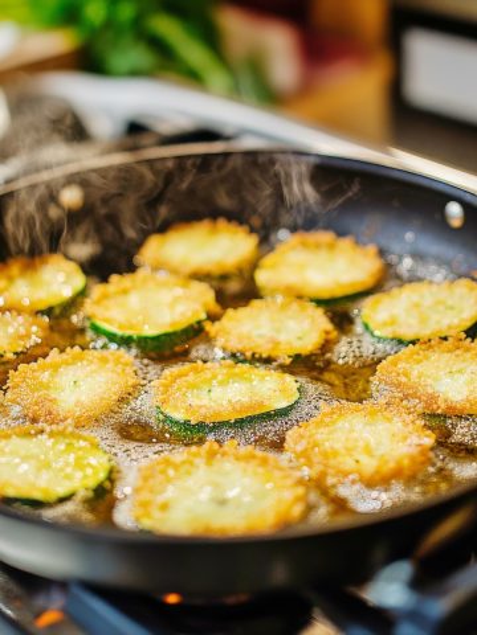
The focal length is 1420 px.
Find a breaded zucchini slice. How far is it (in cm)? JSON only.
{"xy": [217, 492], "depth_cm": 47.9}
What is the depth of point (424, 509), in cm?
41.7
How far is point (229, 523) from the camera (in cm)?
46.1
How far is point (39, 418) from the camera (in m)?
0.547
